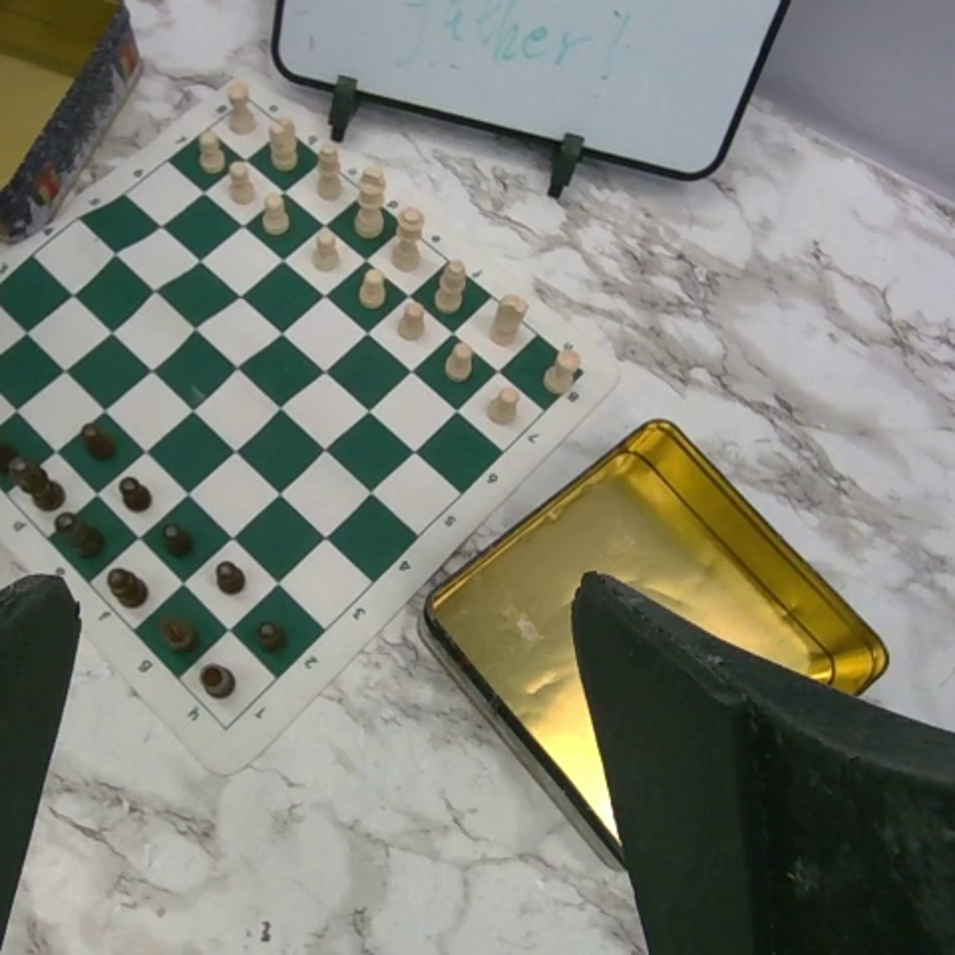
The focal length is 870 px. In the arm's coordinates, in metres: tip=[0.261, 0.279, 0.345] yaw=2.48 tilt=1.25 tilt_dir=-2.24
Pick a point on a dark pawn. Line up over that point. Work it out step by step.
Dark pawn: at (138, 498)
Spot straight below the gripper: (329, 750)
Gap right in the picture ~ -0.109 m
Gap up in the picture ~ 0.135 m
Picture right, in the arm's axes = (cos(yaw), sin(yaw)) = (cos(2.48), sin(2.48)) = (-0.789, 0.614)
Picture up, in the arm's axes = (-sin(yaw), cos(yaw)) = (-0.614, -0.789)
Move = gap right * picture right + gap up * picture up = -0.109 * (-0.789, 0.614) + 0.135 * (-0.614, -0.789) = (0.003, -0.173) m
New position = tip + move = (0.261, 0.279) + (0.003, -0.173) = (0.264, 0.106) m
Length of the move = sqrt(0.003**2 + (-0.173)**2) = 0.173 m
Lined up before moving (within 0.02 m)? 0.173 >= 0.02, so no
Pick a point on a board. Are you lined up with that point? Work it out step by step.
Board: at (162, 327)
Spot straight below the gripper: (329, 750)
Gap right in the picture ~ -0.105 m
Gap up in the picture ~ 0.248 m
Picture right, in the arm's axes = (cos(yaw), sin(yaw)) = (cos(2.48), sin(2.48)) = (-0.789, 0.614)
Picture up, in the arm's axes = (-sin(yaw), cos(yaw)) = (-0.614, -0.789)
Move = gap right * picture right + gap up * picture up = -0.105 * (-0.789, 0.614) + 0.248 * (-0.614, -0.789) = (-0.069, -0.260) m
New position = tip + move = (0.261, 0.279) + (-0.069, -0.260) = (0.192, 0.019) m
Length of the move = sqrt((-0.069)**2 + (-0.260)**2) = 0.269 m
Lined up (within 0.02 m)? 0.269 >= 0.02, so no
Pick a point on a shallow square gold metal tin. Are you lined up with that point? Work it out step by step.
Shallow square gold metal tin: at (653, 526)
Spot straight below the gripper: (329, 750)
Gap right in the picture ~ 0.185 m
Gap up in the picture ~ 0.122 m
Picture right, in the arm's axes = (cos(yaw), sin(yaw)) = (cos(2.48), sin(2.48)) = (-0.789, 0.614)
Picture up, in the arm's axes = (-sin(yaw), cos(yaw)) = (-0.614, -0.789)
Move = gap right * picture right + gap up * picture up = 0.185 * (-0.789, 0.614) + 0.122 * (-0.614, -0.789) = (-0.221, 0.017) m
New position = tip + move = (0.261, 0.279) + (-0.221, 0.017) = (0.040, 0.296) m
Length of the move = sqrt((-0.221)**2 + 0.017**2) = 0.222 m
Lined up (within 0.02 m)? 0.222 >= 0.02, so no
